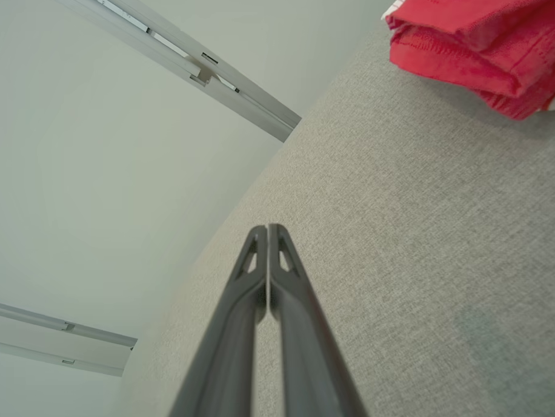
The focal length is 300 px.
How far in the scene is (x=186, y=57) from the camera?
1.976 ft

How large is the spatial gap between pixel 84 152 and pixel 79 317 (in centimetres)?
68.1

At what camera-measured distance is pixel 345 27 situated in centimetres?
60.9

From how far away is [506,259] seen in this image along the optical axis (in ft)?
0.460

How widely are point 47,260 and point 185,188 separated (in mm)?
510

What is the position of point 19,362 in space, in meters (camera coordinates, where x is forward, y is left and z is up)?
(0.874, 0.823, -0.492)

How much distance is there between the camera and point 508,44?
119 millimetres

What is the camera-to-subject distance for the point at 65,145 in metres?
0.663

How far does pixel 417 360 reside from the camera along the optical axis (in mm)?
152

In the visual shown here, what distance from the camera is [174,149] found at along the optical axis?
70.6 cm

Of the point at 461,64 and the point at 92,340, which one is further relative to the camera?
the point at 92,340

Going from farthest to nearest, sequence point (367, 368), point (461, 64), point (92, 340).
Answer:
point (92, 340) → point (367, 368) → point (461, 64)

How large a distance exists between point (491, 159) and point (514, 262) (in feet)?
0.186

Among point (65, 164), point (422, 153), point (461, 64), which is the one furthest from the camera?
point (65, 164)

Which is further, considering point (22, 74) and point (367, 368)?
point (22, 74)

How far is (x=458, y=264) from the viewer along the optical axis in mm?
155

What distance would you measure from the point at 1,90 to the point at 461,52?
0.813 metres

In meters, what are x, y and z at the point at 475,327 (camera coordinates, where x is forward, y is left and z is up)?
(0.139, -0.090, -0.054)

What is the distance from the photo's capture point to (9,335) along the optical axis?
35.84 inches

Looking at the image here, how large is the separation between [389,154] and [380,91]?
7.9 centimetres

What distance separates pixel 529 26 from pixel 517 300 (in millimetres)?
110

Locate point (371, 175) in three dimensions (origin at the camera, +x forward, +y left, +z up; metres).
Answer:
(0.230, -0.071, 0.025)

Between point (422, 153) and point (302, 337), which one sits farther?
point (422, 153)
